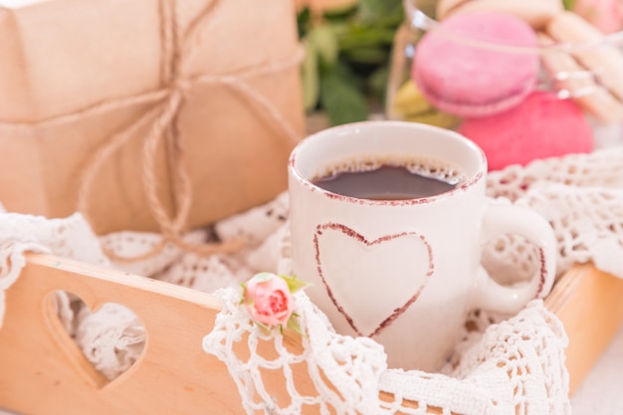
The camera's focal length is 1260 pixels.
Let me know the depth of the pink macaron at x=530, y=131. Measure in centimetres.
around 56.2 cm

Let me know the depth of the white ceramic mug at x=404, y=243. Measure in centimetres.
around 44.9 cm

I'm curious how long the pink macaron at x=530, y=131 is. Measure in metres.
around 0.058 m

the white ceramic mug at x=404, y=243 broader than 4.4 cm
yes

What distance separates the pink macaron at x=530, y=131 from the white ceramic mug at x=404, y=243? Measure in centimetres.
around 13.8 cm

